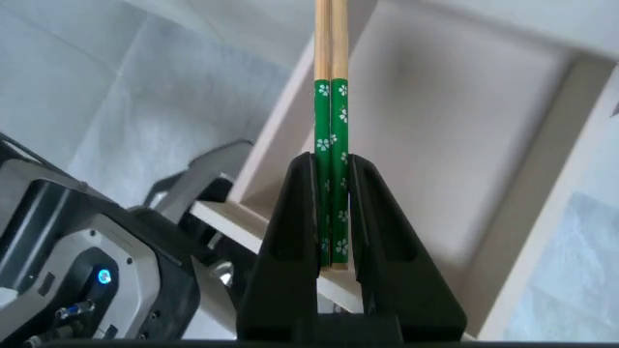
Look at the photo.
> Determine whether pixel (221, 212) is located at a distance greater than 21 centimeters from the camera.
yep
> Which of pixel (575, 213) and pixel (584, 101) is at the front, depth-wise?
pixel (584, 101)
> How much distance separates the camera from pixel (101, 177)? Round it.
112 centimeters
> Can you tell if pixel (130, 15) is closer to the camera than pixel (610, 246)?
nope
> Tell me how far into the scene pixel (397, 144) sits, measured from the camera. Round it.
47 centimeters
